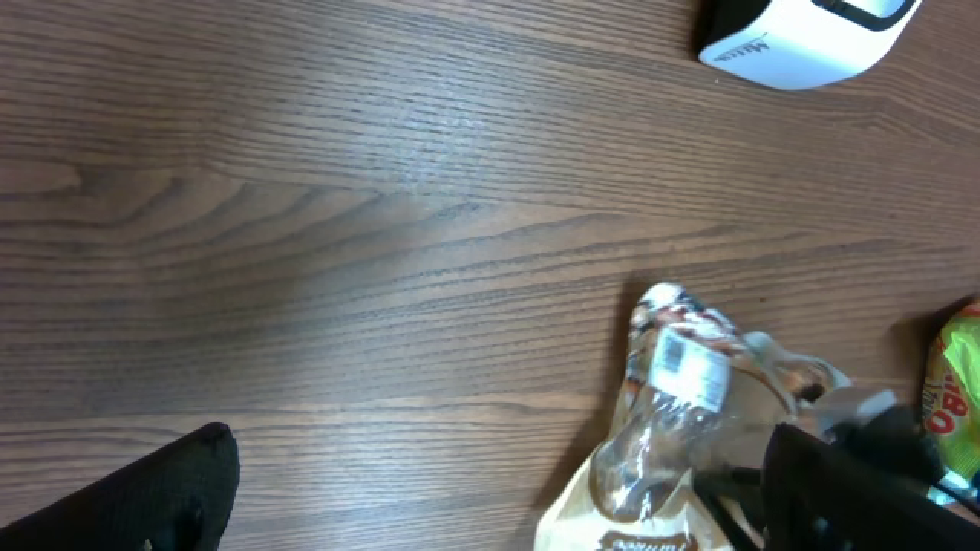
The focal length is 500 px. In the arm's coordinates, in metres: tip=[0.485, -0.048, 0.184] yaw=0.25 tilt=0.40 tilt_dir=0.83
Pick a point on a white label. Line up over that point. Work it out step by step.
White label: at (689, 368)
Spot straight below the gripper: (373, 258)
Gap right in the image ≈ 0.186 m
Gap up in the image ≈ -0.072 m
Image right, in the arm's axes = (cos(yaw), sin(yaw)) = (cos(0.25), sin(0.25)) = (0.969, 0.247)
Image up, in the arm's axes = (-sin(yaw), cos(yaw)) = (-0.247, 0.969)
Move = gap right × image right + gap up × image up = 0.186 × (0.969, 0.247) + (-0.072) × (-0.247, 0.969) = (0.198, -0.024) m
Goal = tip + move = (0.485, -0.048) + (0.198, -0.024) = (0.683, -0.072) m
Distance to move = √(0.198² + (-0.024)²) = 0.199 m
Already lined up (within 0.02 m)? 0.199 ≥ 0.02, so no
